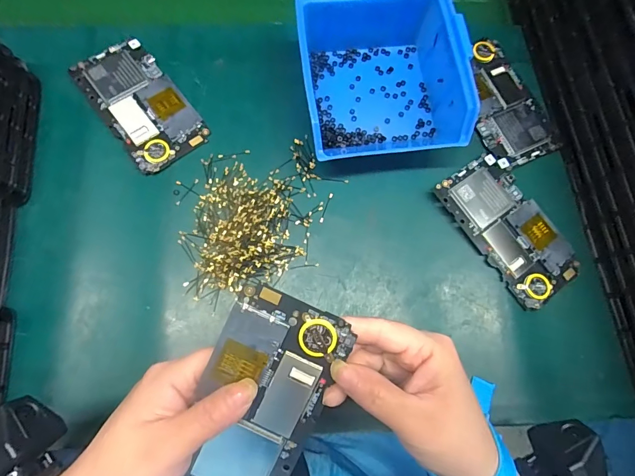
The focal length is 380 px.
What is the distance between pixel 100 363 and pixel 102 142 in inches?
7.05

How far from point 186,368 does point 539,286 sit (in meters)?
0.268

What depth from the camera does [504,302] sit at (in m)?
0.301

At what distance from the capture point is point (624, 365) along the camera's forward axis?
30.0 centimetres

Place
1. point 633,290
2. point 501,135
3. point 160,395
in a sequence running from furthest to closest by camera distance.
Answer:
point 501,135, point 633,290, point 160,395

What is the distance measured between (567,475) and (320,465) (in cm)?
19.8

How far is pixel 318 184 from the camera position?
0.325 meters

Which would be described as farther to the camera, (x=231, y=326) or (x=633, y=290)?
(x=633, y=290)

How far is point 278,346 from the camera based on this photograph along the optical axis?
0.206 metres

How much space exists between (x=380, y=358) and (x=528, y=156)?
0.231m

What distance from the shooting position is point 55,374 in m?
0.276

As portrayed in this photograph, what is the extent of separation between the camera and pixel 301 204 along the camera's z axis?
31.8 cm

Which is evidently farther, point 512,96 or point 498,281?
point 512,96

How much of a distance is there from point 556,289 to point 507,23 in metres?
0.265

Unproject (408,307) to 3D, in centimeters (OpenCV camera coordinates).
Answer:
(7.2, 5.5, 29.9)

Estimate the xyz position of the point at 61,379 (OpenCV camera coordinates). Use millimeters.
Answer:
(-185, 102, 275)

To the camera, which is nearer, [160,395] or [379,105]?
[160,395]

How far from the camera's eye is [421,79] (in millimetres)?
349

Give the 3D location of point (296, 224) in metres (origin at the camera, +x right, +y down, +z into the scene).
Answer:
(-0.018, -0.011, 0.313)

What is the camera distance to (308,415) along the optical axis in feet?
0.684

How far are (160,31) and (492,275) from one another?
0.369 meters

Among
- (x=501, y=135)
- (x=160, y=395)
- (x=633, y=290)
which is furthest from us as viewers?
(x=501, y=135)

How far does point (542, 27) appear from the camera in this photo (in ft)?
1.144
